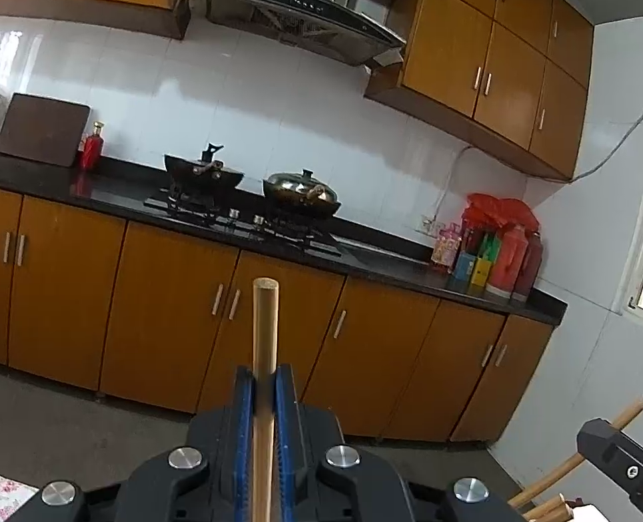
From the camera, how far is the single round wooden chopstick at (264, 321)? Around 0.11 metres.
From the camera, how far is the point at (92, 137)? Around 1.47 metres.
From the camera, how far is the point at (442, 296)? Around 1.51 metres.
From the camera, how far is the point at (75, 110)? Around 1.45 metres.
